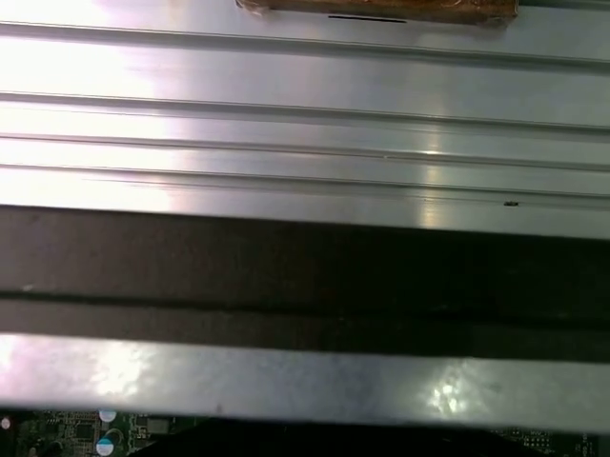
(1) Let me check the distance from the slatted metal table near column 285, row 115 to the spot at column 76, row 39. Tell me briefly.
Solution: About 4.9 inches.
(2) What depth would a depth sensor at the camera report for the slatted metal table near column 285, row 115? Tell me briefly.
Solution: Depth: 8.5 inches.
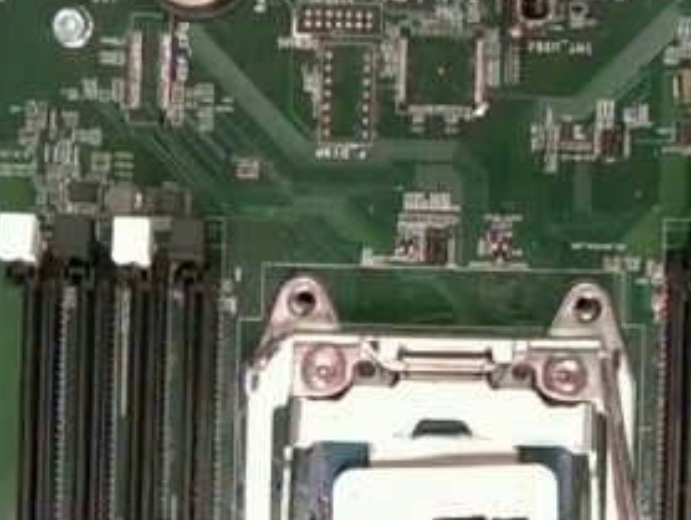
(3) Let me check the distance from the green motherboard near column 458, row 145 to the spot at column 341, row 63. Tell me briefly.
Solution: About 1.1 inches.
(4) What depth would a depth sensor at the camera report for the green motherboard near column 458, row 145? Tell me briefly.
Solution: Depth: 7.6 inches.
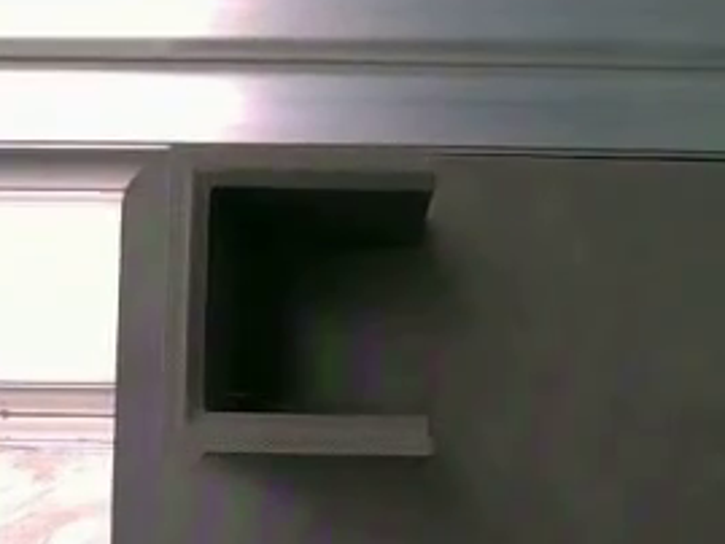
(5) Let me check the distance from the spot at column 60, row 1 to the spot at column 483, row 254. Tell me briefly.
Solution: About 3.3 inches.
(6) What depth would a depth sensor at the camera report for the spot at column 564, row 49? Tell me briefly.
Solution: Depth: 7.3 inches.
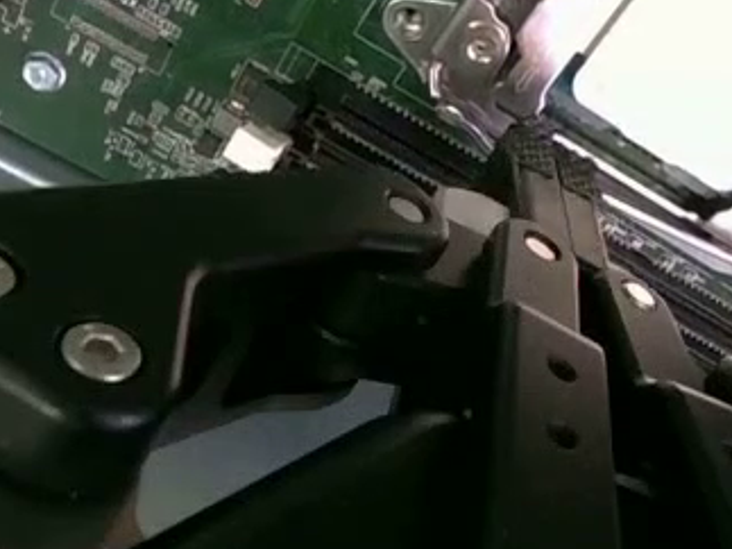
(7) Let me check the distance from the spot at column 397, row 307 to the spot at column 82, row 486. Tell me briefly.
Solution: About 1.7 inches.
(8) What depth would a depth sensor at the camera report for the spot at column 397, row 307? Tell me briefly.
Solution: Depth: 4.2 inches.
